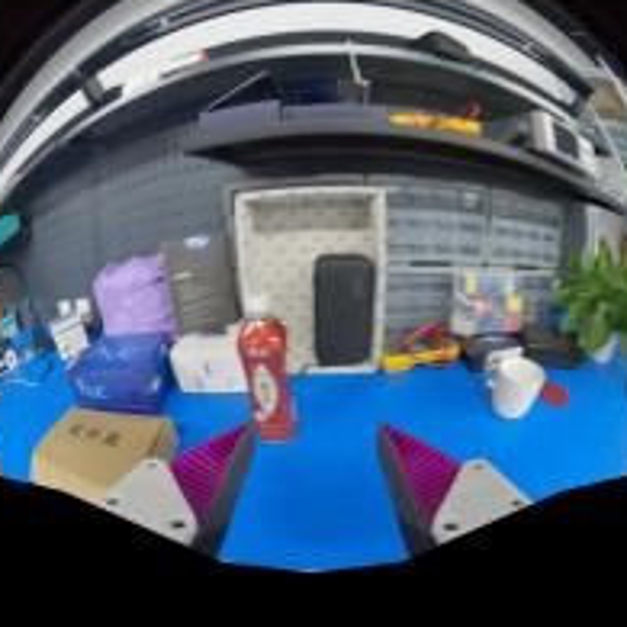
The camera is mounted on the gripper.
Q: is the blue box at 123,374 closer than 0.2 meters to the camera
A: Nope
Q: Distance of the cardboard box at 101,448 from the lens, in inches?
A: 10.3 inches
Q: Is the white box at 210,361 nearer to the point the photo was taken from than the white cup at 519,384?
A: Nope
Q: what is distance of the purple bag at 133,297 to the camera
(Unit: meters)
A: 0.518 meters
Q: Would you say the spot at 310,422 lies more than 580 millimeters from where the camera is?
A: Nope
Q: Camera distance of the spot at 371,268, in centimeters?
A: 47.4 centimeters
